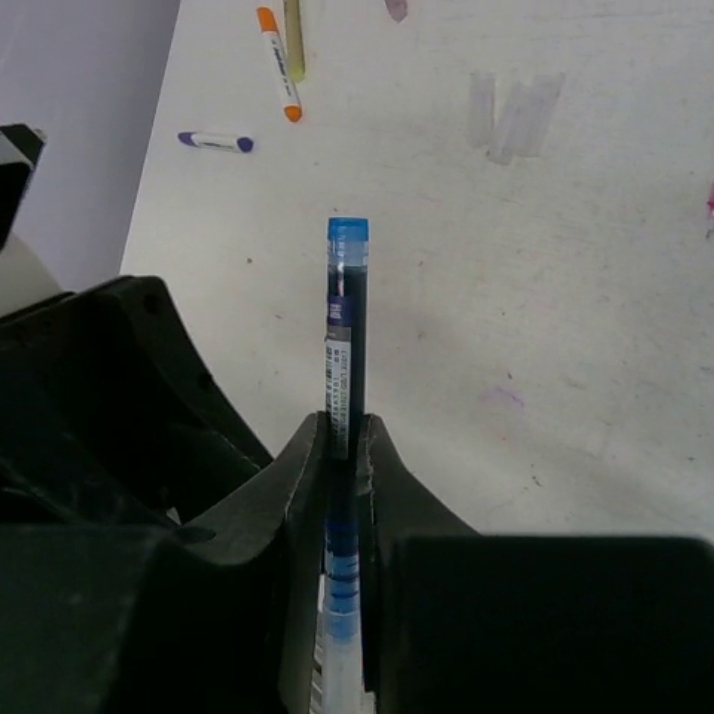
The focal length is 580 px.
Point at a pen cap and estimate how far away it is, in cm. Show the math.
Pixel: (348, 234)
Edge pixels: (348, 217), (348, 265)
Apparent span = 265 - 217 = 48 px
Actual span ≈ 1.1 cm
Depth = focal length * actual span / apparent span = 580 * 1.1 / 48 = 13.3 cm
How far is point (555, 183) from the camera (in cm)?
30.5
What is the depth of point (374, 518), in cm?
8.5
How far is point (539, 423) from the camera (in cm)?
30.1
